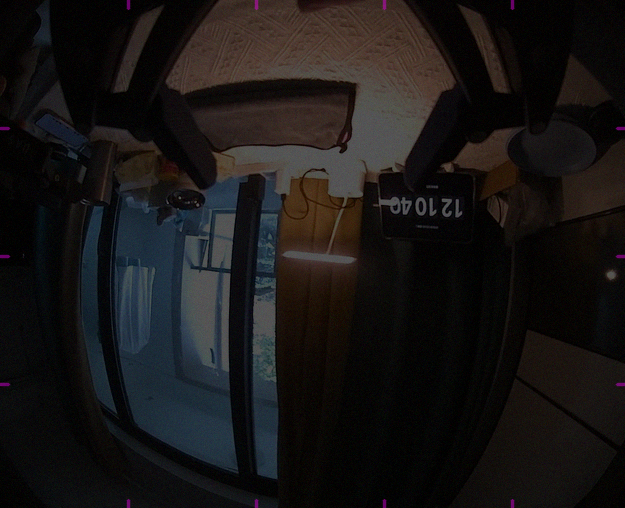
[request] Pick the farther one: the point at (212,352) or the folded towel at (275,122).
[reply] The point at (212,352).
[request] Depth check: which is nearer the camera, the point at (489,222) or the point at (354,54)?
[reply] The point at (354,54).
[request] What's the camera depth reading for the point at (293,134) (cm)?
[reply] 44.1 cm.
